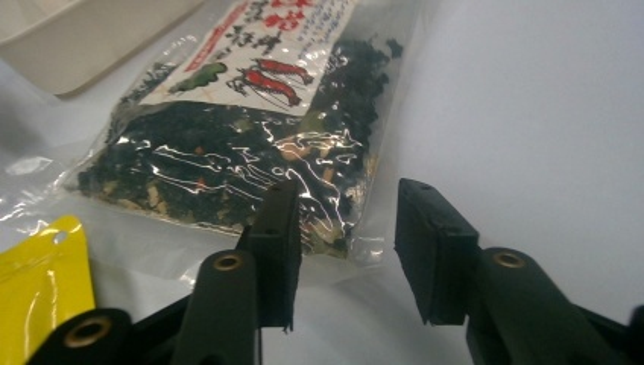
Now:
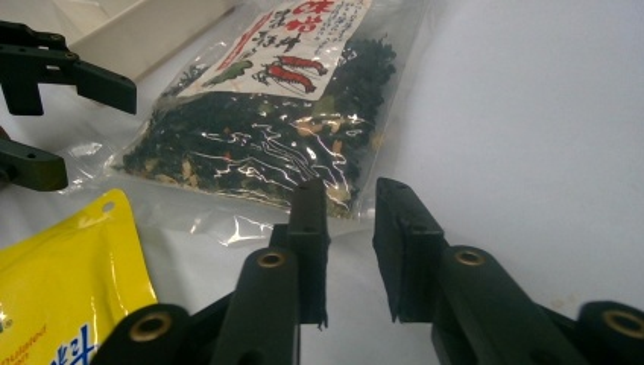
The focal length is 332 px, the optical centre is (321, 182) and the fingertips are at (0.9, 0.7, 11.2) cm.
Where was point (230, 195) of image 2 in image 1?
[205, 228]
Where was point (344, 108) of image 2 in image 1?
[333, 127]
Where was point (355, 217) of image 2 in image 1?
[351, 260]
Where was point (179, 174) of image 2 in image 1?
[145, 199]
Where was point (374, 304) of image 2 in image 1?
out of view
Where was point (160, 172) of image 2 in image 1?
[121, 197]
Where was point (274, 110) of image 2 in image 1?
[253, 127]
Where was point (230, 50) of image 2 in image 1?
[200, 47]
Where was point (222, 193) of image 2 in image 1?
[196, 227]
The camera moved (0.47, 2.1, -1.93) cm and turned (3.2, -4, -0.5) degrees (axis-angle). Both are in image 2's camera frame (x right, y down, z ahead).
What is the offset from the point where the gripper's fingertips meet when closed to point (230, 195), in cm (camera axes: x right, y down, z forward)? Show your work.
Match in image 1: (205, 228)
Lens distortion: small
Corrected for the turn = (205, 228) rotated by (-3.2, 4, 0.5) degrees = (229, 245)
Parallax in y = 245 - 195 = 50 px
Pixels from centre = 245 - 182 = 63 px
Depth = (focal length × move down - pixels from centre × move ahead) / parallax = (332 × 2.1 - 63 × (-1.93)) / 50 = (697.2 - (-121.59)) / 50 = 818.79 / 50 = 16.4 cm
Right of the camera = (x - centre x) × depth / focal length = (230 - 321) × 16.4 / 332 = -4.5 cm
Down from the camera = (y - centre y) × depth / focal length = (195 - 182) × 16.4 / 332 = 0.6 cm
Offset = (right, down, depth) - fingertips = (-4.5, 0.6, 16.4) - (0.9, 0.7, 11.2) = (-5.4, -0.1, 5.2) cm
Between the fingers? no
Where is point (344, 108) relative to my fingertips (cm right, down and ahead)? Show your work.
Match in image 1: (333, 127)
Lens distortion: small
Corrected for the turn = (333, 127) rotated by (-3.2, 4, 0.5) degrees = (357, 146)
Parallax in y = 146 - 108 = 38 px
Pixels from centre = 146 - 182 = -36 px
Depth = (focal length × move down - pixels from centre × move ahead) / parallax = (332 × 2.1 - (-36) × (-1.93)) / 38 = (697.2 - 69.48) / 38 = 627.72 / 38 = 16.5 cm
Right of the camera = (x - centre x) × depth / focal length = (344 - 321) × 16.5 / 332 = 1.1 cm
Down from the camera = (y - centre y) × depth / focal length = (108 - 182) × 16.5 / 332 = -3.7 cm
Offset = (right, down, depth) - fingertips = (1.1, -3.7, 16.5) - (0.9, 0.7, 11.2) = (0.2, -4.4, 5.3) cm
Between the fingers? no
